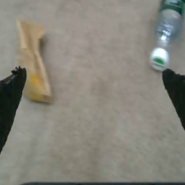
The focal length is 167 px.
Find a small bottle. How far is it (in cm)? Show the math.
Position in the image: (169, 24)
Opposite edges: (155, 27), (179, 33)
Size in pixels = √((179 − 155)² + (33 − 27)²) = 25 px
True size ≈ 5.3 cm
Distance = focal length × true size ÷ size in pixels = 167 × 5.3 ÷ 25 = 35.4 cm
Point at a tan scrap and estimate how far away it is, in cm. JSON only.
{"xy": [31, 60], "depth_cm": 34.4}
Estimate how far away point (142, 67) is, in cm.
36.8
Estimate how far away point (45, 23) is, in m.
0.505
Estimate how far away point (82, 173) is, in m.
0.266
